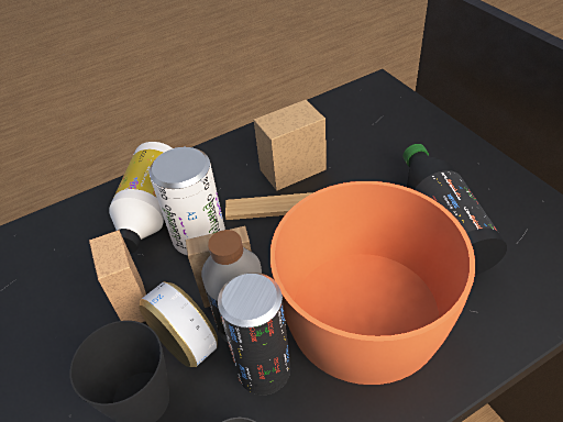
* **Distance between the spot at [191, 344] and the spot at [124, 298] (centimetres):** 10.0 centimeters
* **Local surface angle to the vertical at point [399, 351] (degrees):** 3 degrees
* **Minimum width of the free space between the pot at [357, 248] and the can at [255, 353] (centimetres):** 0.5 centimeters
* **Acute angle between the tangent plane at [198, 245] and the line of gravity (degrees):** 89 degrees
